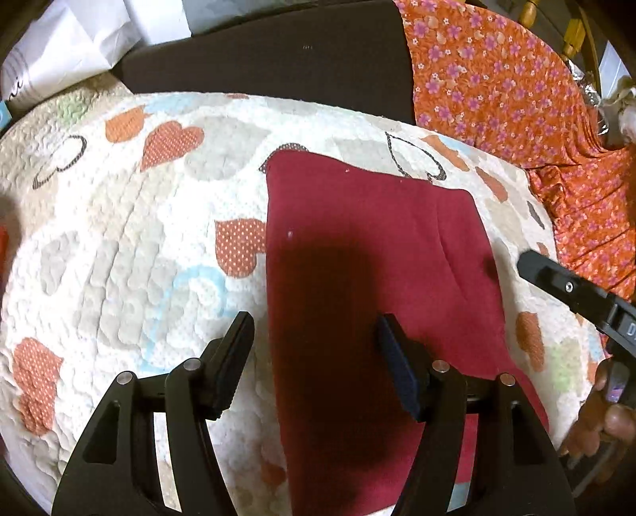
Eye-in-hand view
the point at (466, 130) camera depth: 0.432 meters
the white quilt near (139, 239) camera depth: 0.184 meters
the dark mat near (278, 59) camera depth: 0.320 meters
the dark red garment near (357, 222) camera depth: 0.161 meters
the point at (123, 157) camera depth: 0.217 meters
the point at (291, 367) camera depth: 0.115 meters
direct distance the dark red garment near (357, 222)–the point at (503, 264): 0.267 meters
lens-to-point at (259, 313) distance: 0.182 meters
